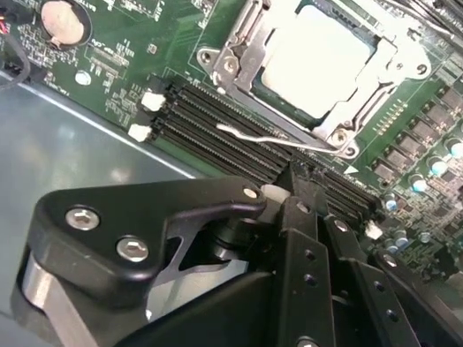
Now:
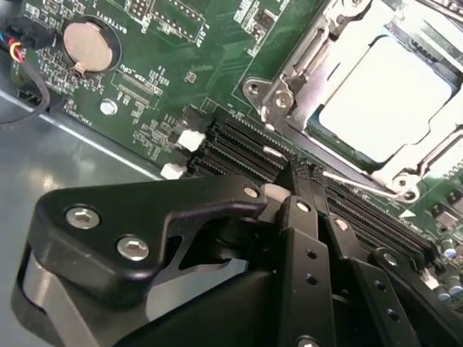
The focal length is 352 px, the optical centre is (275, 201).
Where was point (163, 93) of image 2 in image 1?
[130, 63]
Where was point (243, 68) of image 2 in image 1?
[195, 39]
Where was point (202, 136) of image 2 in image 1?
[163, 98]
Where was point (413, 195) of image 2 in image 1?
[353, 151]
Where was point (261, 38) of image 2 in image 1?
[208, 12]
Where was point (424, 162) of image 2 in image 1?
[357, 118]
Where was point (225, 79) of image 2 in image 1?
[181, 50]
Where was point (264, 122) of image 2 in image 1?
[216, 86]
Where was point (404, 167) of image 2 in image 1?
[340, 122]
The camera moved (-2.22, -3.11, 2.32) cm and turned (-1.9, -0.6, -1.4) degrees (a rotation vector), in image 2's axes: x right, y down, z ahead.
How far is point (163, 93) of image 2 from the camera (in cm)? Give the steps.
Same point in image 1: (130, 63)
Lens distortion: small
With the camera's turn undone = (130, 63) rotated by (1.9, 0.6, 1.4) degrees = (136, 46)
Parallax in y = 46 − 93 = -47 px
Pixels from centre = 46 − 201 = -155 px
Depth = (focal length × move down − pixels from centre × move ahead) ÷ parallax = (352 × (-3.11) − (-155) × 2.32) ÷ (-47) = (-1094.72 − (-359.6)) ÷ (-47) = -735.12 ÷ (-47) = 15.6 cm
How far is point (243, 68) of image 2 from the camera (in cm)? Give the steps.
Same point in image 1: (195, 39)
Lens distortion: small
With the camera's turn undone = (195, 39) rotated by (1.9, 0.6, 1.4) degrees = (202, 23)
Parallax in y = 23 − 68 = -45 px
Pixels from centre = 23 − 201 = -178 px
Depth = (focal length × move down − pixels from centre × move ahead) ÷ parallax = (352 × (-3.11) − (-178) × 2.32) ÷ (-45) = (-1094.72 − (-412.96)) ÷ (-45) = -681.76 ÷ (-45) = 15.2 cm
